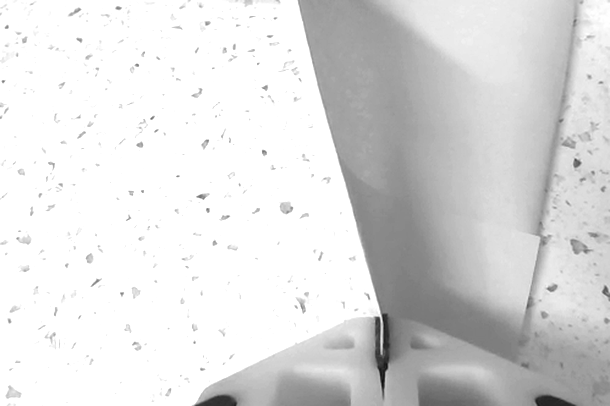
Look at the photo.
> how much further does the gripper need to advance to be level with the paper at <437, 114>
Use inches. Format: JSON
{"answer_in": 2.0}
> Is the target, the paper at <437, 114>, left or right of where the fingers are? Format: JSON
{"answer": "right"}
